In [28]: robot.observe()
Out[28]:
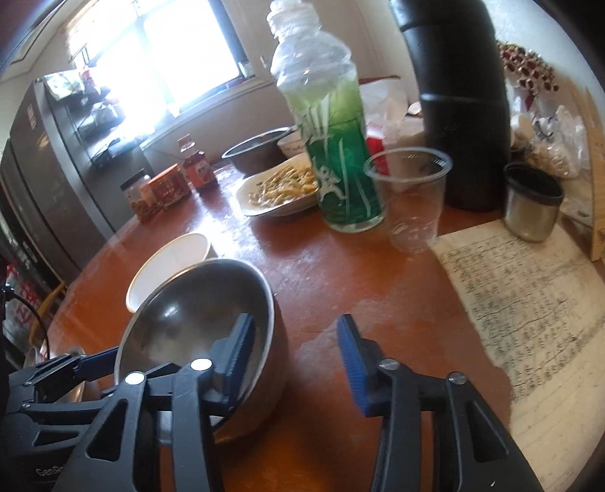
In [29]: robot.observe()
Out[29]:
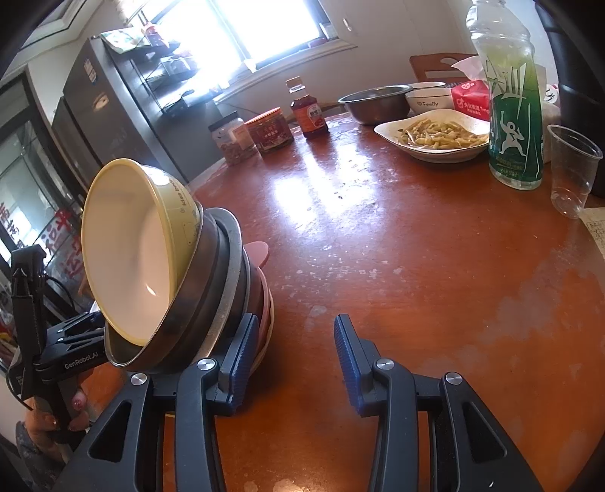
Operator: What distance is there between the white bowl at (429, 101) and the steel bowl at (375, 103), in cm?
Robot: ~11.2 cm
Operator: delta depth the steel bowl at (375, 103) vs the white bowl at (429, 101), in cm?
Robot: The steel bowl at (375, 103) is farther by 7.7 cm.
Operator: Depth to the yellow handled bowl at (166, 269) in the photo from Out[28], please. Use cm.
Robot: 24.4 cm or so.
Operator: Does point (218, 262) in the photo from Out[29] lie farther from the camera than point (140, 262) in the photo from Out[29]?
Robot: nope
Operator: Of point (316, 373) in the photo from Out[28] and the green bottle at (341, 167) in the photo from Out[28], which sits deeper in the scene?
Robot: The green bottle at (341, 167) in the photo from Out[28] is further away.
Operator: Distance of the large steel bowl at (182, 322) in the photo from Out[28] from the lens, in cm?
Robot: Estimated at 15.1 cm.
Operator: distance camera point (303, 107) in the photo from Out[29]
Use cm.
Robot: About 43.2 cm from the camera.
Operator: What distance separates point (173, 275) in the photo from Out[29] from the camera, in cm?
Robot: Around 9.4 cm.
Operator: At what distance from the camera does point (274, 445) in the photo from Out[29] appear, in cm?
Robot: 10.7 cm, roughly.
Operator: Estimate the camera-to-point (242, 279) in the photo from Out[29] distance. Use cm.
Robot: I'd say 12.1 cm.
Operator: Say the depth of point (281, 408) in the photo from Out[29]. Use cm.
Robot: 12.4 cm from the camera.
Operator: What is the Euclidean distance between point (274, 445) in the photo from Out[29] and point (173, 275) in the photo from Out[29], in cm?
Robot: I'd say 11.3 cm.
